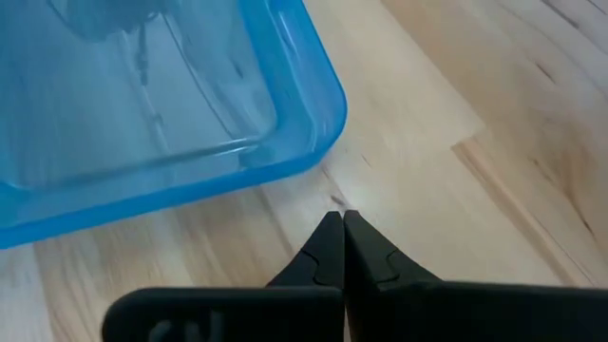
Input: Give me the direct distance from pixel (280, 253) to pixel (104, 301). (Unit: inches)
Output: 2.3 in
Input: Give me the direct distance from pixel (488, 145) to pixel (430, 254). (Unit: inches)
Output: 2.1 in
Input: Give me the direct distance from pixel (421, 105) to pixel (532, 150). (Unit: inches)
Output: 1.9 in
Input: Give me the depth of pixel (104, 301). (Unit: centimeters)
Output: 9.9 cm
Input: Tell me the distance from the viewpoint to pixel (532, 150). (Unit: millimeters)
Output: 126 mm
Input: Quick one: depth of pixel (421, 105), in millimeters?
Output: 132 mm
